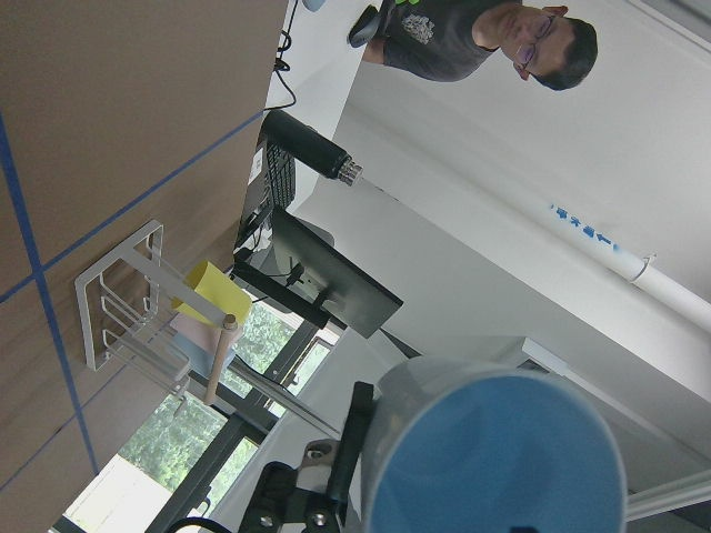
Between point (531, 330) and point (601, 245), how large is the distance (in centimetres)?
52.0

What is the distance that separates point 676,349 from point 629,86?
1.240m

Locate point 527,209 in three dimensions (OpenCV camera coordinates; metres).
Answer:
(0.840, -0.291, 2.525)

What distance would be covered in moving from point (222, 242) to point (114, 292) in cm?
29.3

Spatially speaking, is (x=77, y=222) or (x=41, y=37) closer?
(x=41, y=37)

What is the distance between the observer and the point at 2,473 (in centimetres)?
71.1

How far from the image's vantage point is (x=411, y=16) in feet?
4.948

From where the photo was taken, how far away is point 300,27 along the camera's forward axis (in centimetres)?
96.1

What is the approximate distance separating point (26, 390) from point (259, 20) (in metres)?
0.535

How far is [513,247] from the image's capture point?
2480 mm

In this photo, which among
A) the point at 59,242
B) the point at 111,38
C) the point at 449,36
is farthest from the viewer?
the point at 449,36

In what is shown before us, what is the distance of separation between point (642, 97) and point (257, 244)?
1.905m

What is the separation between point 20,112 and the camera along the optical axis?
1.262ft

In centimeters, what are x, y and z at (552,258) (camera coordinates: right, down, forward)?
(96.1, -5.1, 251.4)

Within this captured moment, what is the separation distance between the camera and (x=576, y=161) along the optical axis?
2635 millimetres

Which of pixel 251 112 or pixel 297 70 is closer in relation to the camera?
pixel 251 112

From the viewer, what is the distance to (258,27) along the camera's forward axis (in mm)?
617

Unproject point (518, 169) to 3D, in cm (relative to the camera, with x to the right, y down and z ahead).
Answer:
(88.4, -54.0, 280.2)

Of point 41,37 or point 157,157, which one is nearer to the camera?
point 41,37

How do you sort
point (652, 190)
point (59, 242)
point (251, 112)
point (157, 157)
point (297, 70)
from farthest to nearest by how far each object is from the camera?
point (652, 190)
point (297, 70)
point (251, 112)
point (157, 157)
point (59, 242)

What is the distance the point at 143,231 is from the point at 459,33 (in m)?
1.202

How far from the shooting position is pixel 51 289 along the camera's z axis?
557 millimetres

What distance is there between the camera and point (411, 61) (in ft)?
5.278
